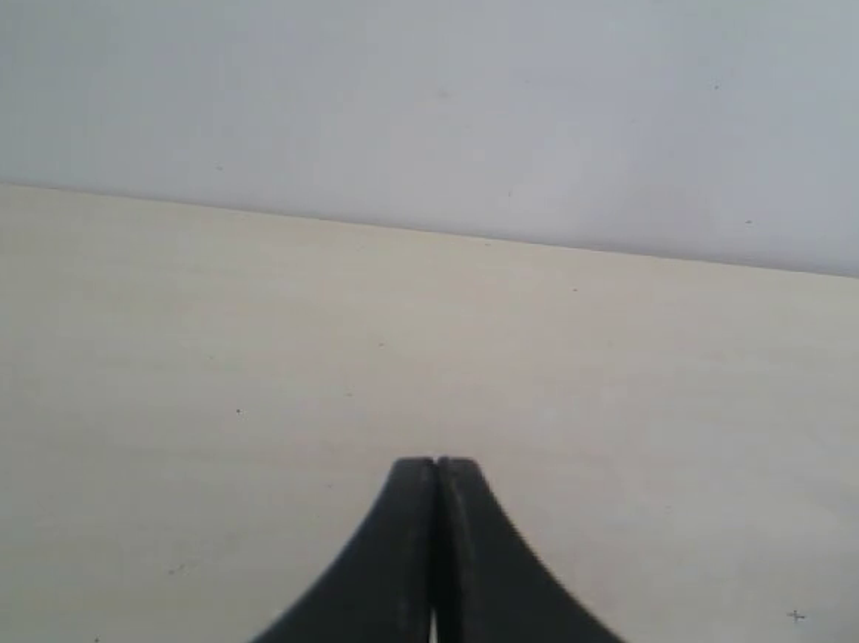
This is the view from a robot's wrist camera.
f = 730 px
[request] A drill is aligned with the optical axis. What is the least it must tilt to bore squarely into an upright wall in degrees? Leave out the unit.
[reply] 35
